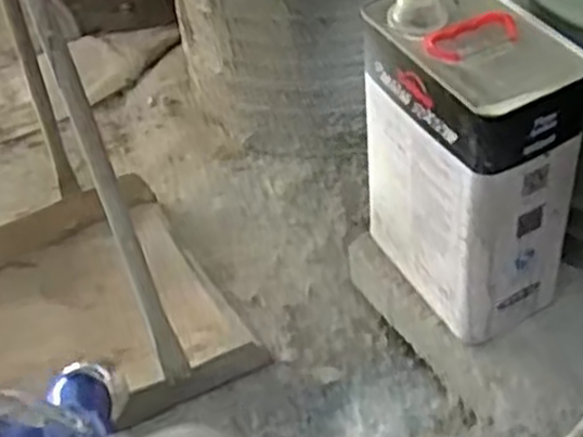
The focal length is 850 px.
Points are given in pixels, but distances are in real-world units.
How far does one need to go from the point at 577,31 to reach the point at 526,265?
0.190 meters

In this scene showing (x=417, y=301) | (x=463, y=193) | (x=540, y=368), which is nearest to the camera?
(x=463, y=193)

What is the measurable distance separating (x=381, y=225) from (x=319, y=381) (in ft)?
0.504

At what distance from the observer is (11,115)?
1.231m

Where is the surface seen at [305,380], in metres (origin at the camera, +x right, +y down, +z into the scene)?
(0.014, 0.146, 0.806)

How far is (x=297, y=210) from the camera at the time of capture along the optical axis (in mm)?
934

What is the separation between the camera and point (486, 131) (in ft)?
1.853

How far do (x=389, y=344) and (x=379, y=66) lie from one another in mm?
298

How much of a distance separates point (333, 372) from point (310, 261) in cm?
12.6

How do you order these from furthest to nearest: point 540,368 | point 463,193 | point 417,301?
1. point 417,301
2. point 540,368
3. point 463,193

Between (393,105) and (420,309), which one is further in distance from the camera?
(420,309)

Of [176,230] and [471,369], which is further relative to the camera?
[176,230]

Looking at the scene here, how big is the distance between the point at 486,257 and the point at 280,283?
0.289 meters

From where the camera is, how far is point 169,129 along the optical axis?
1087 millimetres

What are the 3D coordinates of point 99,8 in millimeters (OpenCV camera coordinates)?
(-333, -365, 1456)

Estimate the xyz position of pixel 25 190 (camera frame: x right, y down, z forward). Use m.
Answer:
(-0.326, -0.037, 1.069)

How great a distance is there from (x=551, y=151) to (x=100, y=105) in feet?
2.506

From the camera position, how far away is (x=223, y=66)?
962 millimetres

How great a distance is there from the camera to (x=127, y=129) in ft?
3.787

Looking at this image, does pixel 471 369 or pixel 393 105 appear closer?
pixel 393 105

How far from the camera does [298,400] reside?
0.787 meters

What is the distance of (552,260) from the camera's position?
2.302ft

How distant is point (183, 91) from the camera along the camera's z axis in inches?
46.40
